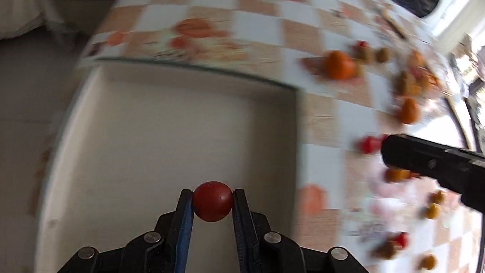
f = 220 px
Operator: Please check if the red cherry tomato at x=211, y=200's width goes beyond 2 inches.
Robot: no
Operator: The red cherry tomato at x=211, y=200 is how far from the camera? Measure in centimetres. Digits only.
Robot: 10.9
